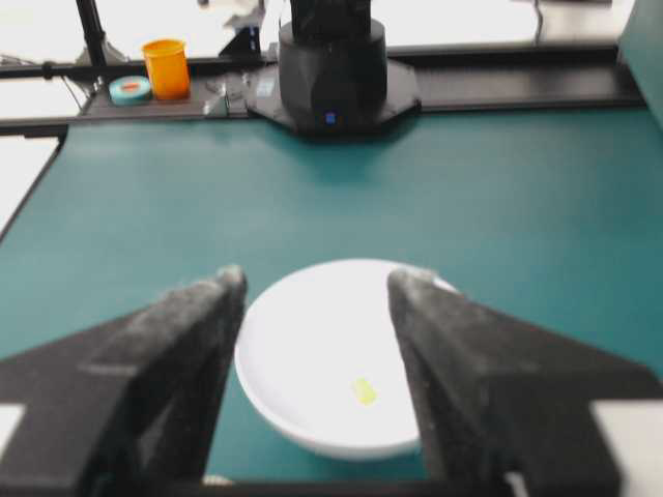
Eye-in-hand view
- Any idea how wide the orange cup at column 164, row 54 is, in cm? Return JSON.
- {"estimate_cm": 4.9}
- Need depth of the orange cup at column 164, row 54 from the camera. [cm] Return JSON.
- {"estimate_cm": 84.5}
